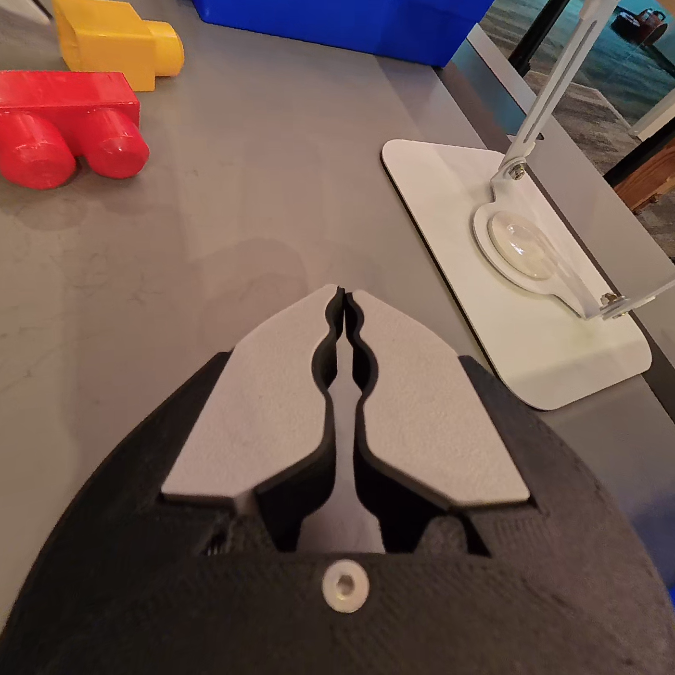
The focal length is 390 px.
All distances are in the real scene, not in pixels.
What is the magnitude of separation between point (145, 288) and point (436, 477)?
151mm

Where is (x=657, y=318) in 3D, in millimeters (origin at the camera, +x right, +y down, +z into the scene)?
(277, -18, 329)

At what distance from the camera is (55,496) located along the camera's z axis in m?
0.13

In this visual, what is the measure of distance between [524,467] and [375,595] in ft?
0.12

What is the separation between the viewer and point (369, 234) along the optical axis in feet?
0.79

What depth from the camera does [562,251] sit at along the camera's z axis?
0.31 metres

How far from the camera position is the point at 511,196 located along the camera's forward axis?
0.32 m

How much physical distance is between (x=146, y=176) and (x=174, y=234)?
39mm

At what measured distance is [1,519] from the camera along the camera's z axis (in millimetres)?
122

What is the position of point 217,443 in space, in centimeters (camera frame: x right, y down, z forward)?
(-2.3, 2.0, 7.5)

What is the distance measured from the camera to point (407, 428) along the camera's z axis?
78 mm

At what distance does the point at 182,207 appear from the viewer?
19.7cm

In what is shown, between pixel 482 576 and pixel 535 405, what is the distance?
19.3 centimetres

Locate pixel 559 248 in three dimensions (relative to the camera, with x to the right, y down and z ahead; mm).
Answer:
(184, -75, 312)

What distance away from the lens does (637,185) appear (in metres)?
2.15

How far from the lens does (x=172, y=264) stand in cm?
18.0
